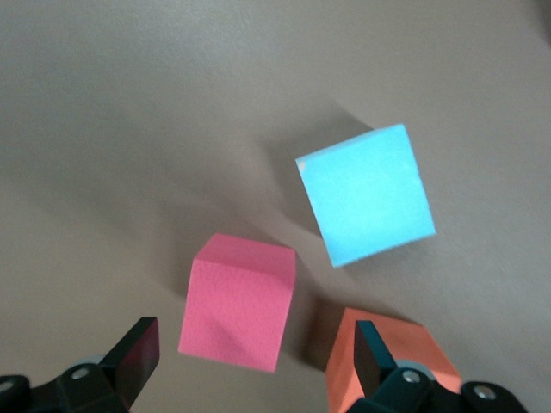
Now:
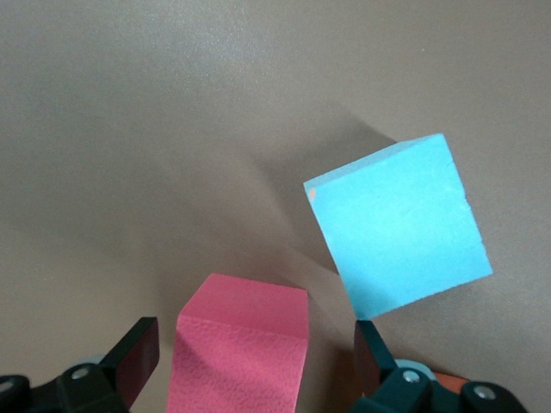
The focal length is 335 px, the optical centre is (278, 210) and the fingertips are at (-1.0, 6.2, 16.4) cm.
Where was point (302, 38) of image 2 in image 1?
[299, 38]
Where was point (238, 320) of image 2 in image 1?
[241, 265]
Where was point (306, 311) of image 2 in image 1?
[293, 265]
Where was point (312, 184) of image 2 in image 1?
[303, 160]
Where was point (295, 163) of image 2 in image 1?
[289, 142]
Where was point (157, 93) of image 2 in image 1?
[174, 79]
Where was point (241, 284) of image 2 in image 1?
[241, 242]
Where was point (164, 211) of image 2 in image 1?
[177, 180]
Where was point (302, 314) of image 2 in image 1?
[291, 267]
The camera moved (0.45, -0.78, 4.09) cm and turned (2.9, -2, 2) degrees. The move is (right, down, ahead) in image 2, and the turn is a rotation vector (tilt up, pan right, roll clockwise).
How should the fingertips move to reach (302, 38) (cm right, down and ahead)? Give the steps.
In image 1: (299, 38)
Lens distortion: small
With the camera's turn undone = (299, 38) rotated by (-2.9, 2, -2) degrees = (305, 58)
Parallax in y = 58 − 38 = 20 px
Pixels from centre = 58 − 210 = -152 px
Depth = (focal length × move down − pixels from centre × move ahead) / parallax = (335 × (-0.78) − (-152) × 4.09) / 20 = (-261.3 − (-621.68)) / 20 = 360.38 / 20 = 18.0 cm
Right of the camera = (x − centre x) × depth / focal length = (302 − 278) × 18.0 / 335 = 1.3 cm
Down from the camera = (y − centre y) × depth / focal length = (38 − 210) × 18.0 / 335 = -9.2 cm
From the fingertips = (right, down, depth) − fingertips = (1.3, -9.2, 18.0) − (-1.0, 6.2, 16.4) = (2.3, -15.4, 1.6) cm
Would the fingertips close on that exact spot? no
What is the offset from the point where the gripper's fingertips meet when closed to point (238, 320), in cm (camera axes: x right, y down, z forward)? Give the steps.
In image 1: (241, 265)
Lens distortion: small
With the camera's turn undone = (241, 265) rotated by (-2.9, 2, -2) degrees = (255, 283)
Parallax in y = 283 − 320 = -37 px
Pixels from centre = 283 − 210 = 73 px
Depth = (focal length × move down − pixels from centre × move ahead) / parallax = (335 × (-0.78) − 73 × 4.09) / (-37) = (-261.3 − 298.57) / (-37) = -559.87 / (-37) = 15.1 cm
Right of the camera = (x − centre x) × depth / focal length = (238 − 278) × 15.1 / 335 = -1.8 cm
Down from the camera = (y − centre y) × depth / focal length = (320 − 210) × 15.1 / 335 = 5.0 cm
From the fingertips = (right, down, depth) − fingertips = (-1.8, 5.0, 15.1) − (-1.0, 6.2, 16.4) = (-0.8, -1.2, -1.3) cm
Would the fingertips close on that exact spot? maybe
